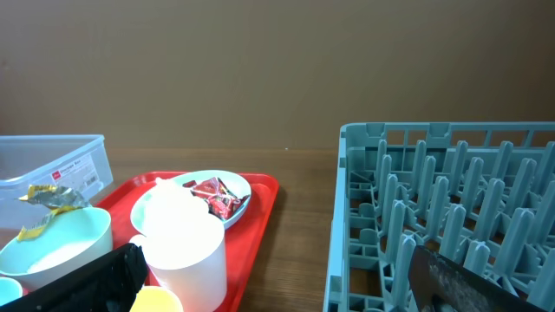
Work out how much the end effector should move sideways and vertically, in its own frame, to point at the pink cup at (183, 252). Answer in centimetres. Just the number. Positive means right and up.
-8.2, -11.1
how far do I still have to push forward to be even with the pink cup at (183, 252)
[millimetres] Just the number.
118
